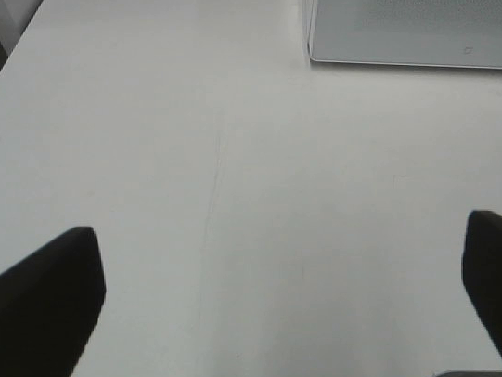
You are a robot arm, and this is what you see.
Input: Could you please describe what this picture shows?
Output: A mostly bare, pale flat surface is seen between two dark gripper fingers, with part of a grey flat object at the top right.
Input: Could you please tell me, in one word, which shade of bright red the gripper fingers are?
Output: Black
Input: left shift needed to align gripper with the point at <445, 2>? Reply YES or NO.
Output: NO
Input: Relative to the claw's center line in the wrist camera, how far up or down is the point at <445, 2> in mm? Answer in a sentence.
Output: In tool coordinates, the vertical delta from the gripper's pointing axis to the point at <445, 2> is 36 millimeters up.
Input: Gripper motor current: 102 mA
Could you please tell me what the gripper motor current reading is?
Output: The gripper motor current is 102 mA.
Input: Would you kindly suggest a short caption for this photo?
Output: Gripper over a bare pale surface
